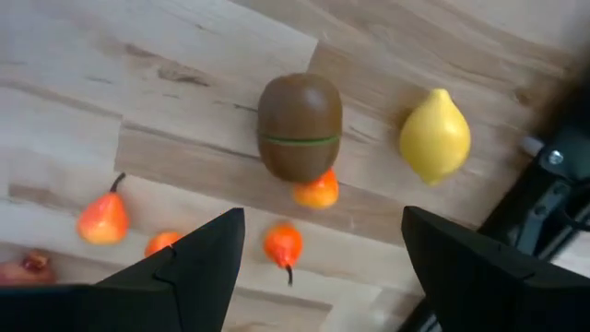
1. Once the picture is given a quarter turn to the right, is the lemon at 435,136 positioned higher or lower than the small orange fruit at 316,192?
a) lower b) higher
a)
2. If the lemon at 435,136 is towed to the left on screen, is it being pulled toward the kiwi at 300,126?
a) yes b) no
a)
3. Starting a slow downward pan at the top of the picture, which would a viewer see before the other: the kiwi at 300,126 or the small orange fruit at 316,192?
a) the kiwi b) the small orange fruit
a)
4. Reading the image line by line, starting at the top like a page of text, which of the lemon at 435,136 or the small orange fruit at 316,192 comes later?
a) the lemon b) the small orange fruit
b)
